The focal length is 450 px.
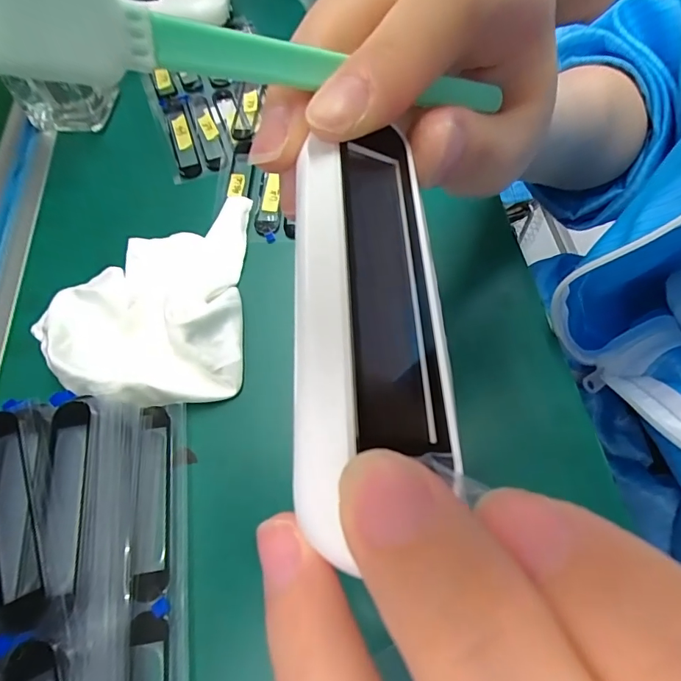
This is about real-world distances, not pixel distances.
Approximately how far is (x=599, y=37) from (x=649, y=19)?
0.100ft

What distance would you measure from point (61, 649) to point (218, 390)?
11.4 cm

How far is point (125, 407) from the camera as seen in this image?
0.206 meters

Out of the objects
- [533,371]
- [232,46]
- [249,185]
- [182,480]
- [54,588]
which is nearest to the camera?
[232,46]

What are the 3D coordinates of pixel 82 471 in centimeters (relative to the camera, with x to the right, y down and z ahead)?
(-10.1, 5.1, 17.6)

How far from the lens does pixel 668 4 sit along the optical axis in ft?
0.802

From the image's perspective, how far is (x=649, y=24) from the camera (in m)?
0.255

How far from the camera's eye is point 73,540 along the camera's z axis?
16.2 centimetres

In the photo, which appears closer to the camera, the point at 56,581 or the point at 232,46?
the point at 232,46

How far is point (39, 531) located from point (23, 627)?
0.030 meters

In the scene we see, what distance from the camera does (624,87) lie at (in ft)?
0.839

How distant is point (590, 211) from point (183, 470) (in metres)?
0.300

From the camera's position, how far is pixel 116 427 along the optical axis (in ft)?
0.649

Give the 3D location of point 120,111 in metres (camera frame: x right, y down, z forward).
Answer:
(-0.164, -0.171, 0.335)

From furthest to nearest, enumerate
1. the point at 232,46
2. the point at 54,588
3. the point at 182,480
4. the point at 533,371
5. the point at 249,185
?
the point at 249,185 > the point at 533,371 > the point at 182,480 > the point at 54,588 > the point at 232,46

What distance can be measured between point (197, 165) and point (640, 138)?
0.278 m

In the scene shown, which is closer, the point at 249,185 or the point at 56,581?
the point at 56,581

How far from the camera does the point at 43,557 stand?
0.515 ft

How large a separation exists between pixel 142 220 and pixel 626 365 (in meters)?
0.294

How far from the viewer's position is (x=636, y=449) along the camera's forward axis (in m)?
0.271

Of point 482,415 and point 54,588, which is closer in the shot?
point 54,588

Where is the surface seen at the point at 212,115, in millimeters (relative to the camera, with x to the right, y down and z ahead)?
(-94, -165, 329)

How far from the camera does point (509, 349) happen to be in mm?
255
